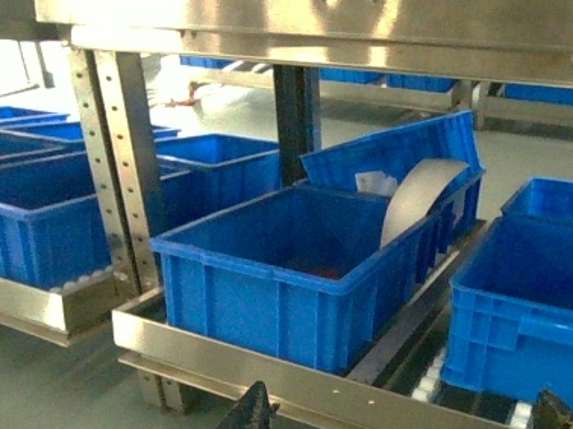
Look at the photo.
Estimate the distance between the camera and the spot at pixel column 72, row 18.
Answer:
2.8 ft
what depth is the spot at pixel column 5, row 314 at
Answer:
4.1 ft
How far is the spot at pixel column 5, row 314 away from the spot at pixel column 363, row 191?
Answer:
2.5 ft
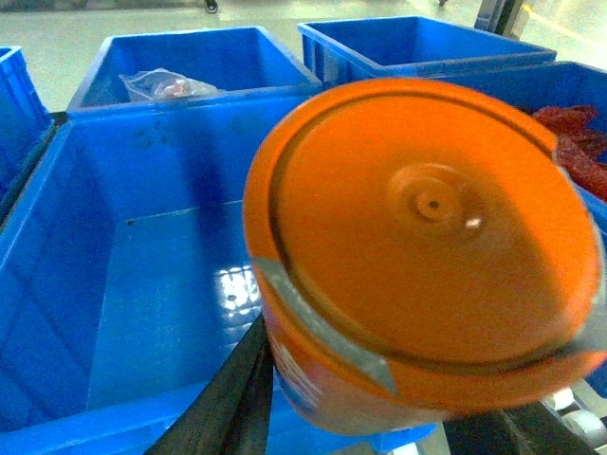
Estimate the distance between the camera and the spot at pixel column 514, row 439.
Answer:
0.2 ft
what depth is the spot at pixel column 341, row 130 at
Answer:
0.2 ft
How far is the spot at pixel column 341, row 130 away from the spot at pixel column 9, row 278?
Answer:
1.0 ft
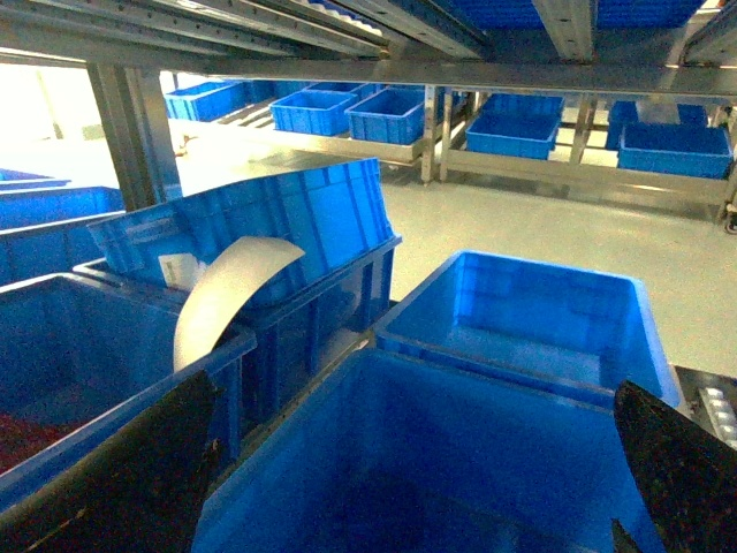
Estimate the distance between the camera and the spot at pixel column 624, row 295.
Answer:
2.5 ft
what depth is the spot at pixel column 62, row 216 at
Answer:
3.9 ft
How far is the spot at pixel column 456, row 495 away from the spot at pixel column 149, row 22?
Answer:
2.1 ft
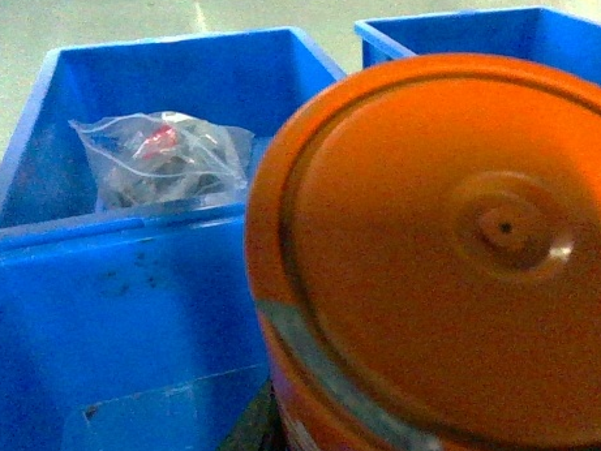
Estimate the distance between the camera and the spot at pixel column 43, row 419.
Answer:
1.2 ft
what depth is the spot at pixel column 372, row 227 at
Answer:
0.2 ft
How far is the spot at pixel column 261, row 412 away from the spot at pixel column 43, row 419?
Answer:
1.2 ft
